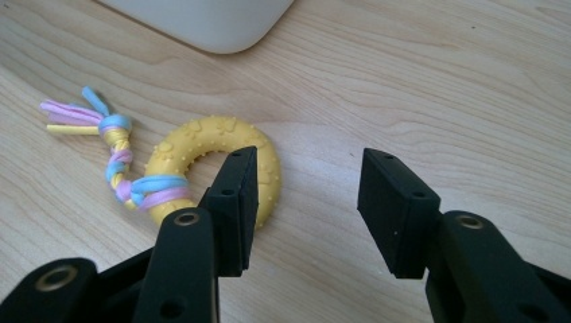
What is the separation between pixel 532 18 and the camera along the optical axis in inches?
8.06

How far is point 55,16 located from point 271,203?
0.21 metres

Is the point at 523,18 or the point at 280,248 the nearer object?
the point at 280,248

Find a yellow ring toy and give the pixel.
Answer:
(202, 167)

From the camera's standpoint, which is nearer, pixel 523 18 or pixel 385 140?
pixel 385 140

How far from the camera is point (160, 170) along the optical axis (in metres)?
0.14

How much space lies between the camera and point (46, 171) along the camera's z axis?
165 mm

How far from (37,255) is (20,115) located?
9.0 cm

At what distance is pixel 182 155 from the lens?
150mm

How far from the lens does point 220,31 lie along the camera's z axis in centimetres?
16.6

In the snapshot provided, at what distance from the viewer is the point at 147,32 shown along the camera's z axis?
202mm

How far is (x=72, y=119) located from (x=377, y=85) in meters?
0.18

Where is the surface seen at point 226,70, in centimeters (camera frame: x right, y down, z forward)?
(-3.8, -5.9, 18.9)

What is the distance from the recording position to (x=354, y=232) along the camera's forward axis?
15.2 centimetres

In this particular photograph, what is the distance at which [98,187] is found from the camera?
6.35 inches

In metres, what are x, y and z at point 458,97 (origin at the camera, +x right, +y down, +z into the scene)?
(0.108, -0.040, 0.181)

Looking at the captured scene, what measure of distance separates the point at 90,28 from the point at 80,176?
112 mm
